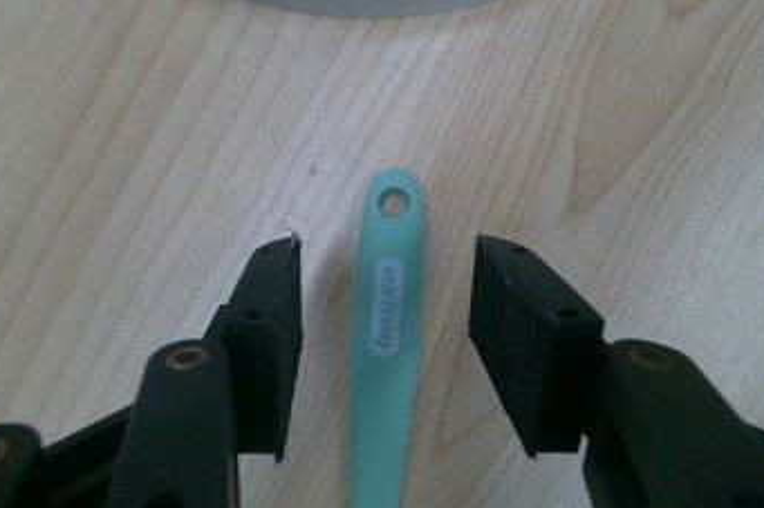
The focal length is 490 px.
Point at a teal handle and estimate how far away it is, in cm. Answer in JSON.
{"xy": [386, 312], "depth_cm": 12.3}
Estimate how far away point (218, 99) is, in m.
0.14
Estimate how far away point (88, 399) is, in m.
0.14
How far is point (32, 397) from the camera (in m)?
0.14
